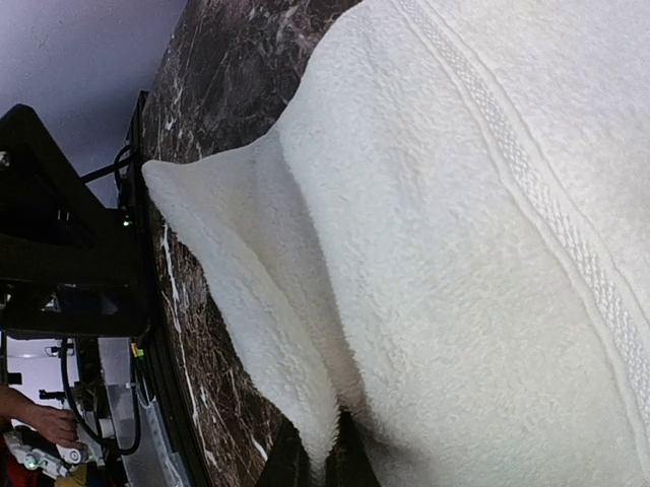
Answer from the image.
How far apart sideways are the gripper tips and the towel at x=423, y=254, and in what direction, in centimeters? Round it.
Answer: 2 centimeters to the right
